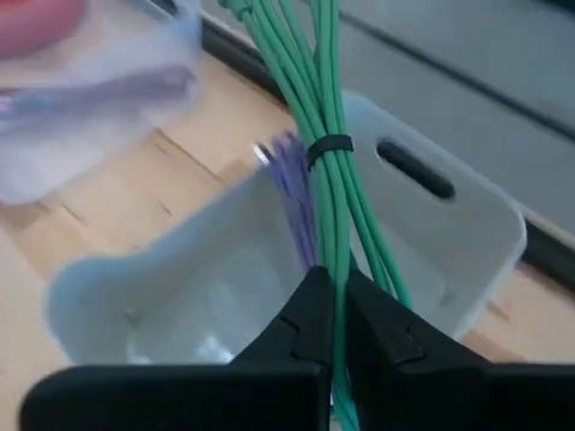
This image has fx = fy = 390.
1. Checking: how far is the spot at pixel (519, 302) from my camera right now? A rough figure will do.
I'd estimate 9 inches.
2. Length of the straight line joining the spot at pixel (234, 43) and the spot at pixel (268, 353)? A rough figure will do.
About 14 inches apart.
3. Depth ordering question: the spot at pixel (234, 43) in front of the spot at pixel (471, 175) relative to the camera? Reply YES or NO.
NO.
4. Give me the range from the camera to the spot at pixel (440, 273). A rough figure will do.
I'd estimate 10 inches.
